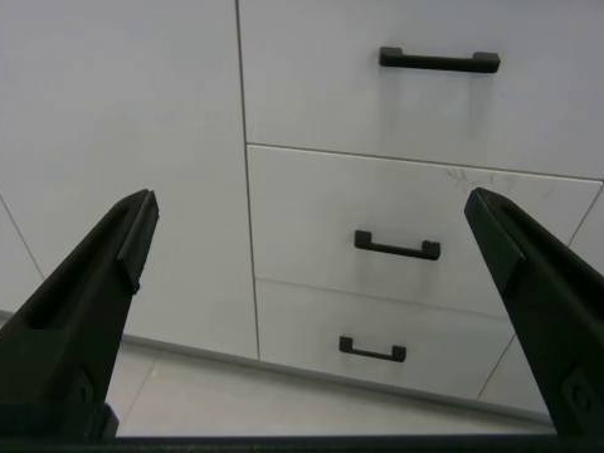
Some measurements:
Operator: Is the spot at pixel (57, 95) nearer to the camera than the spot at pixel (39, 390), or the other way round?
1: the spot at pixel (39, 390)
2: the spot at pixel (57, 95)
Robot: 1: the spot at pixel (39, 390)
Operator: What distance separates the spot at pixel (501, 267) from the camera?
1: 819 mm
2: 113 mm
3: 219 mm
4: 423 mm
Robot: 2: 113 mm
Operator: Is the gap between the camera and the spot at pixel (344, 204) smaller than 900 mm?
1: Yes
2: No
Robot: 1: Yes
